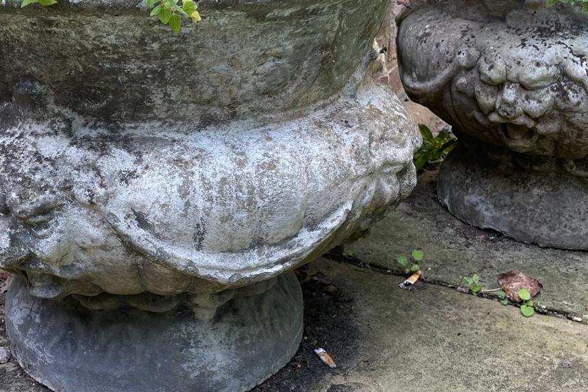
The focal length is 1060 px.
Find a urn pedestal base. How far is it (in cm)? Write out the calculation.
Location: (157, 343)
Opposite edges: (12, 349), (300, 336)
Size in the image = sqrt((300 - 12)**2 + (349 - 336)**2) = 288 px
Physical size ~ 29.4 cm
Depth = focal length * physical size / size in the image = 1060 * 29.4 / 288 = 108.2 cm
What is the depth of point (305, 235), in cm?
97.4
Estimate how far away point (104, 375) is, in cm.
107.8
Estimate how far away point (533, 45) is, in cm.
128.4
